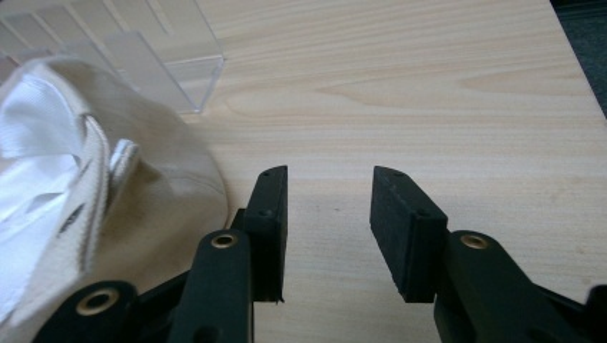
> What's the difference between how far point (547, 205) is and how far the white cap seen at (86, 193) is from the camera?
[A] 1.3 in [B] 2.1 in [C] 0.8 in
B
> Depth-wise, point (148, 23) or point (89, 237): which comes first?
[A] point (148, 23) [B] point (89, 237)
B
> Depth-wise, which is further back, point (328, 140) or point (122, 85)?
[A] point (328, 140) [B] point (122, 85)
A
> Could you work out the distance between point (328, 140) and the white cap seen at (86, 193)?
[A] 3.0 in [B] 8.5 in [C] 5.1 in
C
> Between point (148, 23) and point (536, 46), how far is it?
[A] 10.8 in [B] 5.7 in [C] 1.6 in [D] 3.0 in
A
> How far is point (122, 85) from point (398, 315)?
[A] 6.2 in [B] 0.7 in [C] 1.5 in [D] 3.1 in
A
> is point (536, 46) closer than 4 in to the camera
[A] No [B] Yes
A
